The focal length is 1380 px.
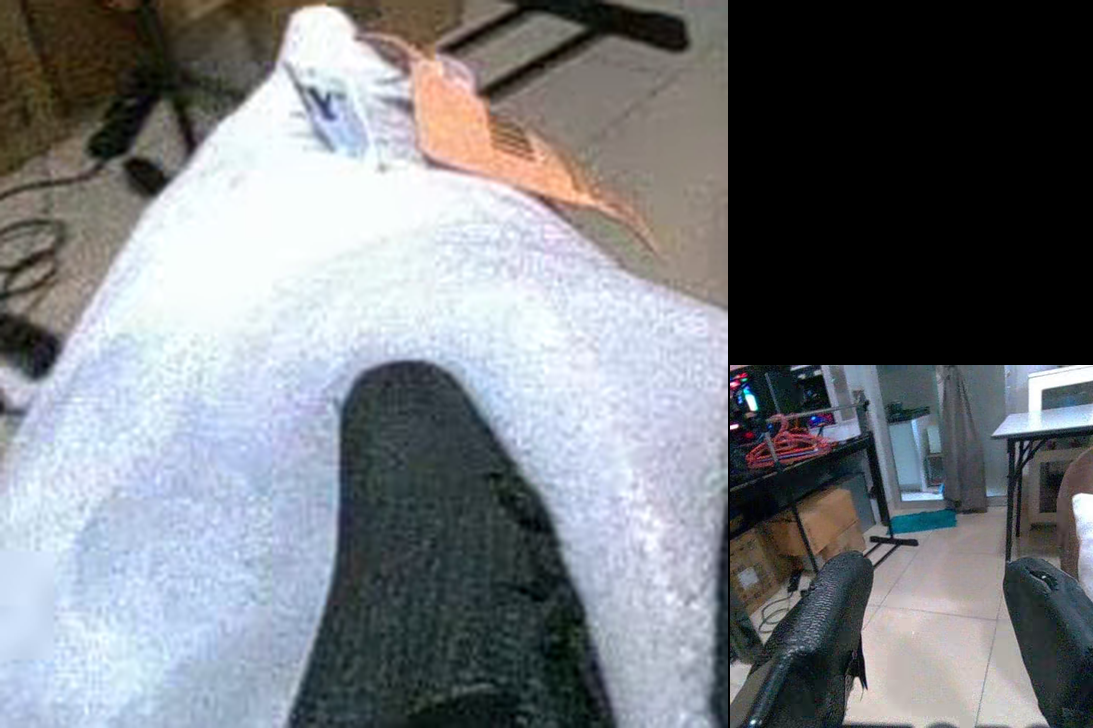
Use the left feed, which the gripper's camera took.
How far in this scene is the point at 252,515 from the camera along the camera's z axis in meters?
0.112

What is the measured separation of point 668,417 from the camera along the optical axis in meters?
0.074

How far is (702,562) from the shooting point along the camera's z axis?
68 millimetres

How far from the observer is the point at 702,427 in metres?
0.073

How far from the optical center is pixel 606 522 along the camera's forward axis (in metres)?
0.070

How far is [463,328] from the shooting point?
8.8 centimetres
